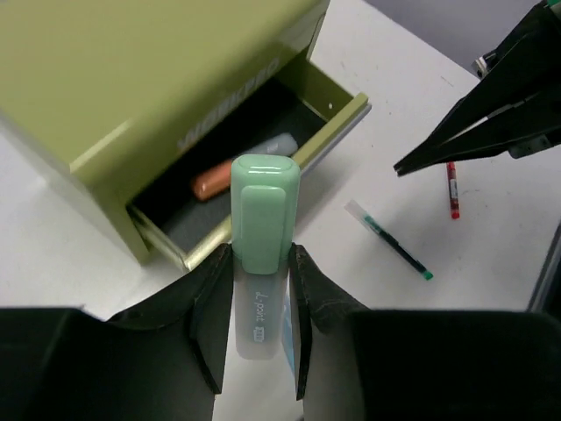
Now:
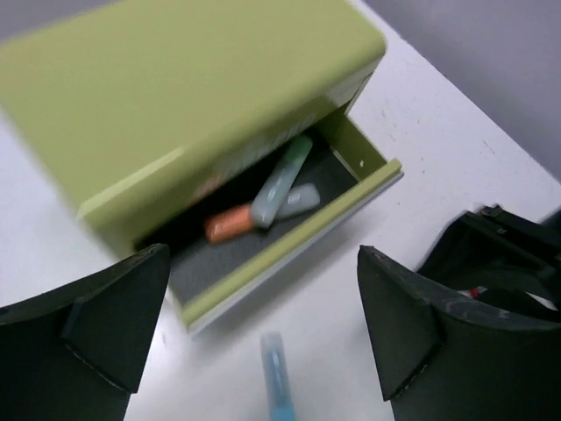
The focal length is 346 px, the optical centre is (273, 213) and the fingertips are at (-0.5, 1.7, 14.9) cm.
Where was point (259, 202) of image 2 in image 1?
[240, 156]
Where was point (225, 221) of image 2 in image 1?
[211, 178]
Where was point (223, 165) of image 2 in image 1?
[200, 114]
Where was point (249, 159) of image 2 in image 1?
[223, 107]
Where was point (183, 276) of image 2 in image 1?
[180, 233]
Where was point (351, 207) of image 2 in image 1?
[325, 145]
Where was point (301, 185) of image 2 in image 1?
[277, 135]
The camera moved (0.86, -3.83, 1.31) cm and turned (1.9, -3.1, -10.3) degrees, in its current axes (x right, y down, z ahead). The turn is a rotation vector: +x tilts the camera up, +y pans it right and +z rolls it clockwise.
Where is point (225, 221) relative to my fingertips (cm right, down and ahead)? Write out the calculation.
Same point in image 1: (211, 178)
Lens distortion: small
With the camera's turn undone = (211, 178) rotated by (-1.9, 3.1, 10.3) degrees = (236, 181)
Disparity in y = 181 − 221 = -40 px
Pixels from centre = 181 − 213 = -32 px
Depth = (focal length × move down − pixels from centre × move ahead) / disparity = (346 × (-3.83) − (-32) × 1.31) / (-40) = (-1325.18 − (-41.92)) / (-40) = -1283.26 / (-40) = 32.1 cm
Right of the camera = (x − centre x) × depth / focal length = (225 − 273) × 32.1 / 346 = -4.5 cm
Down from the camera = (y − centre y) × depth / focal length = (221 − 213) × 32.1 / 346 = 0.7 cm
From the fingertips = (right, down, depth) − fingertips = (-4.5, 0.7, 32.1) − (-0.5, 1.7, 14.9) = (-4.0, -1.0, 17.2) cm
If I closed now, would that point be between the fingertips? no
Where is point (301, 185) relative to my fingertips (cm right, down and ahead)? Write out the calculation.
Same point in image 1: (277, 135)
Lens distortion: small
With the camera's turn undone = (277, 135) rotated by (-1.9, 3.1, 10.3) degrees = (308, 150)
Disparity in y = 150 − 185 = -35 px
Pixels from centre = 150 − 213 = -63 px
Depth = (focal length × move down − pixels from centre × move ahead) / disparity = (346 × (-3.83) − (-63) × 1.31) / (-35) = (-1325.18 − (-82.53)) / (-35) = -1242.65 / (-35) = 35.5 cm
Right of the camera = (x − centre x) × depth / focal length = (301 − 273) × 35.5 / 346 = 2.9 cm
Down from the camera = (y − centre y) × depth / focal length = (185 − 213) × 35.5 / 346 = -2.9 cm
From the fingertips = (right, down, depth) − fingertips = (2.9, -2.9, 35.5) − (-0.5, 1.7, 14.9) = (3.4, -4.6, 20.6) cm
If I closed now, would that point be between the fingertips? no
